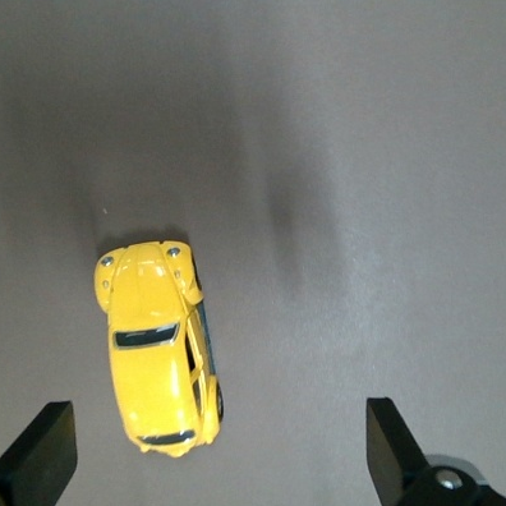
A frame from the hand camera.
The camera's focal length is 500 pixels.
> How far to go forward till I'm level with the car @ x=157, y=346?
~39 mm.
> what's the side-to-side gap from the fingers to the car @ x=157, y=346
Left 28 mm.
